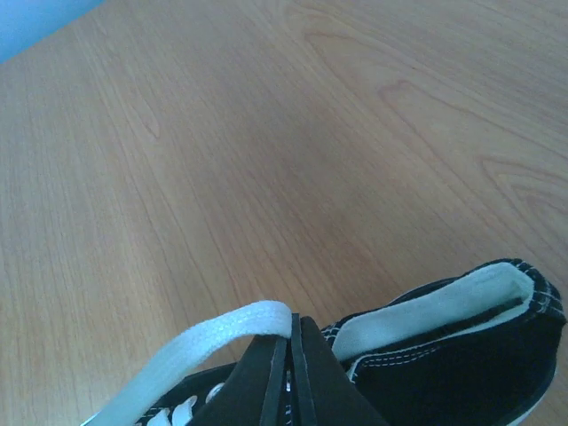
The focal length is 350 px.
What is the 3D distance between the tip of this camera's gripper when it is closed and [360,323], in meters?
0.056

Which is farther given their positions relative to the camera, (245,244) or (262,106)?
(262,106)

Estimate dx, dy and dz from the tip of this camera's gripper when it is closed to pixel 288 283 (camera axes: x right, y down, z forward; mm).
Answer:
(2, 9, 115)

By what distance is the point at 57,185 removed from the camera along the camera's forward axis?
0.318 m

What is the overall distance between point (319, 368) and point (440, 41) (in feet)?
0.935

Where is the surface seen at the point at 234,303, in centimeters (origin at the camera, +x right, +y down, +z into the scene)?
(-3.1, 5.6, 21.4)

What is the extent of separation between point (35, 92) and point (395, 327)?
1.575 ft

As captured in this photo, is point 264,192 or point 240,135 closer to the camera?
point 264,192

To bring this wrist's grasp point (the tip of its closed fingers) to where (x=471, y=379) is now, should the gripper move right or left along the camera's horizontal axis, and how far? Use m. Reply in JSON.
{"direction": "right", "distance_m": 0.074}

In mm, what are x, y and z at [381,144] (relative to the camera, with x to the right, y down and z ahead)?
(67, -47, 239)

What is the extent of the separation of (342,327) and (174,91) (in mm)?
286

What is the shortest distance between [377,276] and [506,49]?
7.60 inches

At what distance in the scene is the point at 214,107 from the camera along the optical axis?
30.8cm

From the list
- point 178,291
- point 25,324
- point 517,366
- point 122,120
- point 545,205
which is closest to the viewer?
point 517,366

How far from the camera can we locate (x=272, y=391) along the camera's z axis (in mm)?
61

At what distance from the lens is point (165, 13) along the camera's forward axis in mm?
419

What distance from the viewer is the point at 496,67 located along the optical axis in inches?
9.52

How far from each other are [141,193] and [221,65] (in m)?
0.148

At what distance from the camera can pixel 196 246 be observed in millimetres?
243

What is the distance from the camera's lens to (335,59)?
0.963 ft

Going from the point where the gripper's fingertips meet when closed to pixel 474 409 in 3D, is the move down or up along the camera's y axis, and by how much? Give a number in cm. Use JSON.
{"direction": "down", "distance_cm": 4.4}

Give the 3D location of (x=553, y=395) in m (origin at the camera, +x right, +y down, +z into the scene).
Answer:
(0.118, 0.080, 0.151)

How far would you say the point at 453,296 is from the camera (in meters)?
0.133

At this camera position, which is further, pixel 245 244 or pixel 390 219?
pixel 245 244

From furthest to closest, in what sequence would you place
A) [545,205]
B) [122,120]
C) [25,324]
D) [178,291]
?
1. [122,120]
2. [25,324]
3. [178,291]
4. [545,205]

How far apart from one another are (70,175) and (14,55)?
1.144 feet

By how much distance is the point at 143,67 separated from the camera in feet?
1.227
